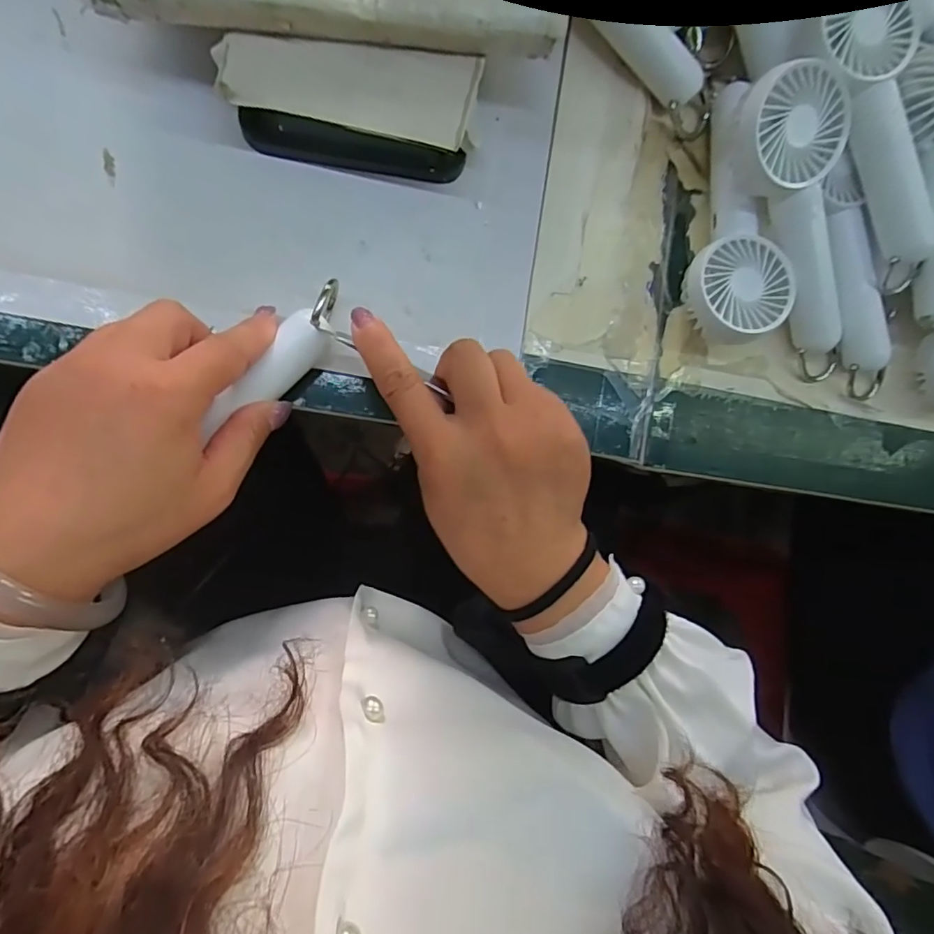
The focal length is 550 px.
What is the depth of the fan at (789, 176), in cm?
30.1
